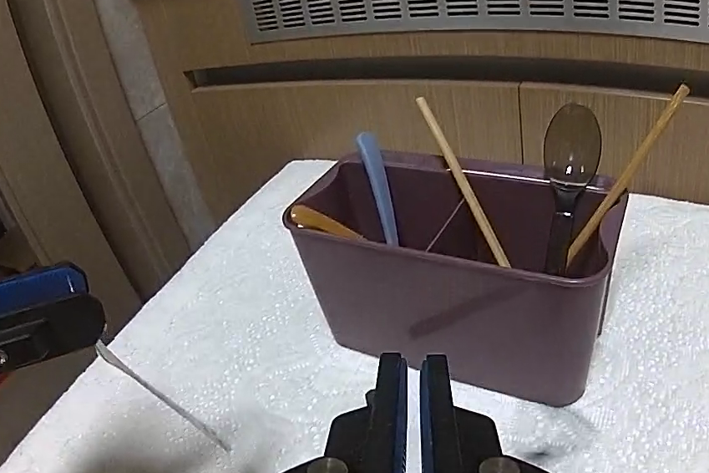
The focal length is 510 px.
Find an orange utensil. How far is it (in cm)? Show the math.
Location: (326, 223)
Endpoints: (288, 213), (352, 229)
Apparent size = sqrt((352 - 288)^2 + (229 - 213)^2) = 66 px
Actual size ≈ 4.1 cm
Depth = focal length * actual size / apparent size = 510 * 4.1 / 66 = 31.7 cm
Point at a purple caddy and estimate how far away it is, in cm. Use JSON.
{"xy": [459, 311], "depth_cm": 27.1}
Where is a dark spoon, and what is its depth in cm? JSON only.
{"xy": [572, 160], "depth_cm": 27.4}
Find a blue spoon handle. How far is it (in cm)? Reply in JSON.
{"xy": [377, 190], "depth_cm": 32.9}
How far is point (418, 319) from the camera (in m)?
0.292
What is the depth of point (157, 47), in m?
0.613
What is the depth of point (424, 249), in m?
0.355
